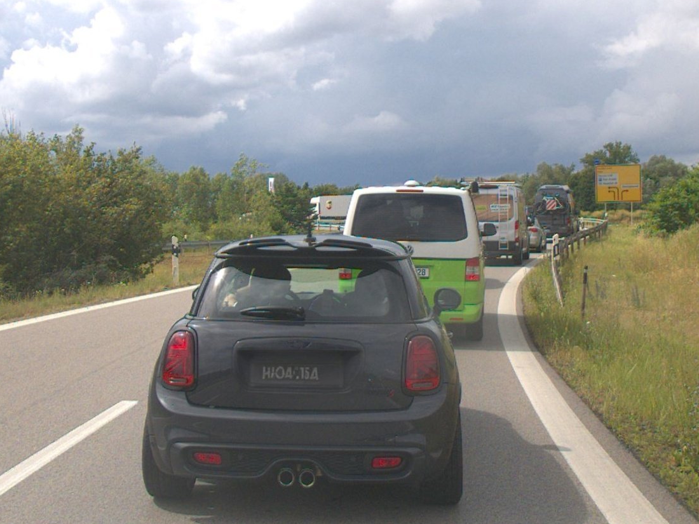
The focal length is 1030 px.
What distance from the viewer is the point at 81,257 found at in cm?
2999

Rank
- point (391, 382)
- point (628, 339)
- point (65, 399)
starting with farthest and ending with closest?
point (628, 339)
point (65, 399)
point (391, 382)

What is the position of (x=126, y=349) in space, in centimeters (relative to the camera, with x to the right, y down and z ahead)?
(-267, 99, 1231)

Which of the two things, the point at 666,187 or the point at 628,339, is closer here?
the point at 628,339

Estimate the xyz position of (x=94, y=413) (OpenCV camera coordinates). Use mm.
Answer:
(-2040, 1151, 8250)

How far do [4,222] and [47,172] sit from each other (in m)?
1.89

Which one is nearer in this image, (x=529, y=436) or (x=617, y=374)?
(x=529, y=436)

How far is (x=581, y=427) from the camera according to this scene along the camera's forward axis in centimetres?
780

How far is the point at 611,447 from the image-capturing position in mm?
7222

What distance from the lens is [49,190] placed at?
3261 centimetres

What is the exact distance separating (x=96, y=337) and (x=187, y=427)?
28.0 feet

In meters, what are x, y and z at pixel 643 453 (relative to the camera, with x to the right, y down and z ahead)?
(2.03, 1.26, 7.14)

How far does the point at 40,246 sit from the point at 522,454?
25.4m

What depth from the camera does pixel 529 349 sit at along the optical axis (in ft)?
41.1

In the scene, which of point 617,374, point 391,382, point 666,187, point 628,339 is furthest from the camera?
point 666,187

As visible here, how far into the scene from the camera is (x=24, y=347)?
40.7ft

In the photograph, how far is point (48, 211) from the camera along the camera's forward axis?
30.1 metres

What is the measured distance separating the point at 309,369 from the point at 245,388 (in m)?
0.34

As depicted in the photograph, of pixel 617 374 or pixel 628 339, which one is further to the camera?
pixel 628 339

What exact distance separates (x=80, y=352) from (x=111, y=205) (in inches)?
835

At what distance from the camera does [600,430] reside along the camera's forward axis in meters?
7.65

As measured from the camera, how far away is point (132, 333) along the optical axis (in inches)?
545

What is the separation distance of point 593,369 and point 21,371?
584cm
